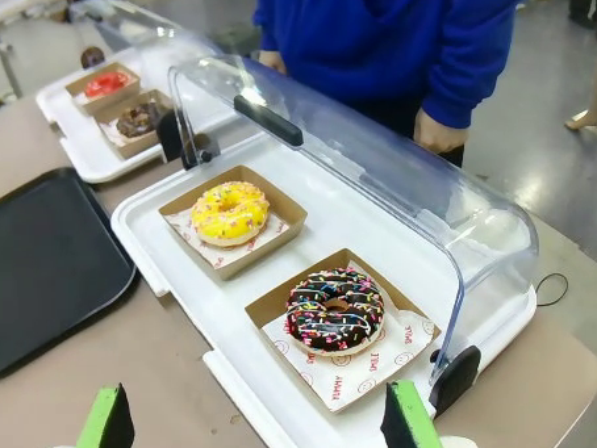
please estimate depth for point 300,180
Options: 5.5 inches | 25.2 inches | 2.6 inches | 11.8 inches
25.2 inches
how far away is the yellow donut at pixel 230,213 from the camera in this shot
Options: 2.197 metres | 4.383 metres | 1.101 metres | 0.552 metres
0.552 metres
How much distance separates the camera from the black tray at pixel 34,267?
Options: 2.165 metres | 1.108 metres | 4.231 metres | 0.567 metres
0.567 metres
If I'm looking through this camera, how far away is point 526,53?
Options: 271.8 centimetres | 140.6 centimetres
271.8 centimetres
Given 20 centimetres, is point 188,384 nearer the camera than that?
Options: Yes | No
No
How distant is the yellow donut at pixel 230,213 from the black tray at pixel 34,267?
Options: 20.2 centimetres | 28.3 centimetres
28.3 centimetres
